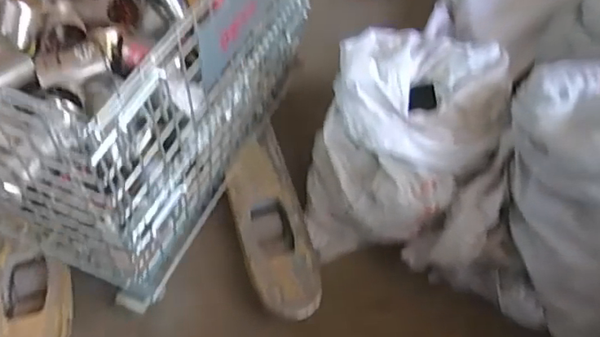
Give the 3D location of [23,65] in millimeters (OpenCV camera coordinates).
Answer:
(-553, -206, 1050)

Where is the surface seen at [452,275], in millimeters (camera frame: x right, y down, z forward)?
(323, 227, 1111)

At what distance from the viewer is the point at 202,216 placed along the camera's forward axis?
3.929 ft

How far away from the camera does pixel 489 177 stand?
42.07 inches

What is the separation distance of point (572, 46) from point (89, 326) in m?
1.344

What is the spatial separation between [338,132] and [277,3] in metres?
0.300

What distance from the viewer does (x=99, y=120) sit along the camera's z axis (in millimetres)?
659

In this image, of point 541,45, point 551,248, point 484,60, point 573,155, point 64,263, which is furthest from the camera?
point 541,45

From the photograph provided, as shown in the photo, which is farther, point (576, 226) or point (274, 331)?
point (274, 331)

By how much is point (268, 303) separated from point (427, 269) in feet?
1.140

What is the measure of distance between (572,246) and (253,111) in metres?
0.779

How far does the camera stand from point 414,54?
4.001 ft

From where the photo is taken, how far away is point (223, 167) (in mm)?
1205

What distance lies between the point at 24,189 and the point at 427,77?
85.4 centimetres

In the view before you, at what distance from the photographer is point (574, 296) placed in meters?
0.985

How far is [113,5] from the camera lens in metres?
1.256

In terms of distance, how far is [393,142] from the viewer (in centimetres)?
103.2

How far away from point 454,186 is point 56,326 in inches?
32.98

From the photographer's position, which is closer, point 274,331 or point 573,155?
point 573,155

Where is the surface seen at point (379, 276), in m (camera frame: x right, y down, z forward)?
(0.198, 0.268, 1.306)

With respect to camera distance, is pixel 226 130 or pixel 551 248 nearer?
pixel 551 248

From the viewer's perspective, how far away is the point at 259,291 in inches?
44.85

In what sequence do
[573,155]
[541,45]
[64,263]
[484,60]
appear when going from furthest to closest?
[541,45] > [484,60] > [64,263] > [573,155]
